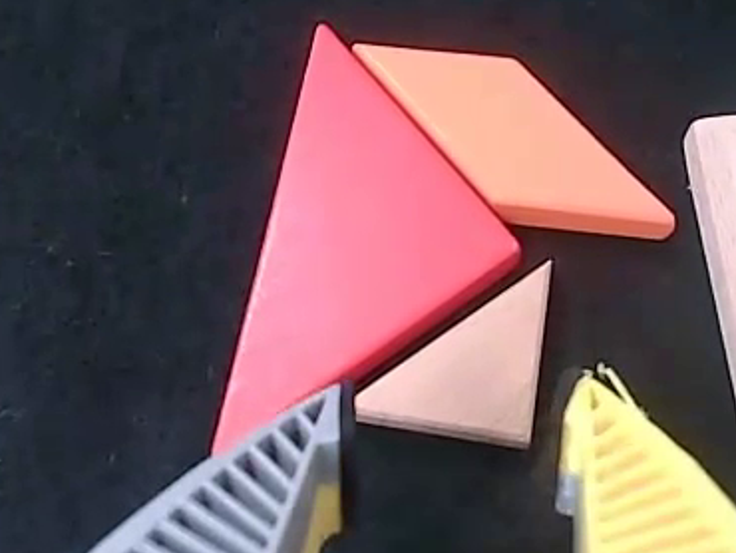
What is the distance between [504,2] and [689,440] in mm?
100

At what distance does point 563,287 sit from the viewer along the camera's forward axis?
0.169 meters

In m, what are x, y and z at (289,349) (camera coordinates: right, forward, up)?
(-0.014, 0.159, -0.013)

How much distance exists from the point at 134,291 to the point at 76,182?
2.8cm

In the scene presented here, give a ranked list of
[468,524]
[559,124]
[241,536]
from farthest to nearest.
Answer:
[559,124] → [468,524] → [241,536]

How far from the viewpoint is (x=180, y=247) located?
17.7 centimetres

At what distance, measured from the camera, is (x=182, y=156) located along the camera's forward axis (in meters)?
0.185

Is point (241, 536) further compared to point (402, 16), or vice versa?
point (402, 16)

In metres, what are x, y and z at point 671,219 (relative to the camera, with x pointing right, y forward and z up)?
(0.057, 0.167, 0.011)

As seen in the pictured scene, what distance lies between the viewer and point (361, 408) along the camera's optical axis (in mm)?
156

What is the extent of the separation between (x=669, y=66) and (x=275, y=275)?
0.306 ft

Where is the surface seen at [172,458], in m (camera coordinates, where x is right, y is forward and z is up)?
(-0.034, 0.161, -0.032)

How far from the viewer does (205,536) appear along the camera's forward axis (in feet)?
0.336

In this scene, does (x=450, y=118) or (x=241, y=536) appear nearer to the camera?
(x=241, y=536)

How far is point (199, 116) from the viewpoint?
0.188 meters

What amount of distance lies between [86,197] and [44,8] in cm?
4.9

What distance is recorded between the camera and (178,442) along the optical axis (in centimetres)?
16.2

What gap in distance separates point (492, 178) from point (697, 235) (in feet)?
0.133

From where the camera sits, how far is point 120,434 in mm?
164

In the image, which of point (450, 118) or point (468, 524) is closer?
point (468, 524)

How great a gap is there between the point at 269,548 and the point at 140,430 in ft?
0.232

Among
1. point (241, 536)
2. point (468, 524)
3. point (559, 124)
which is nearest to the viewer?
point (241, 536)

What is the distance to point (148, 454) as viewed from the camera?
0.162m
